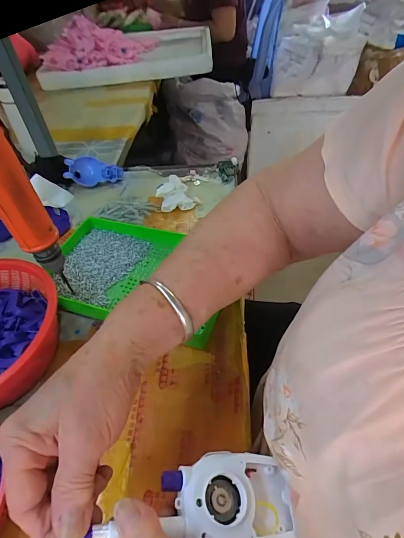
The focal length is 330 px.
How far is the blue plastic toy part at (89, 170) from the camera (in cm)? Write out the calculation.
Edge pixels: (64, 163), (123, 174)
Real span ~ 11.4 cm
Span in pixels = sqrt((123 - 64)**2 + (174 - 163)**2) = 60 px
Depth = focal length * real span / span in pixels = 330 * 11.4 / 60 = 62.7 cm
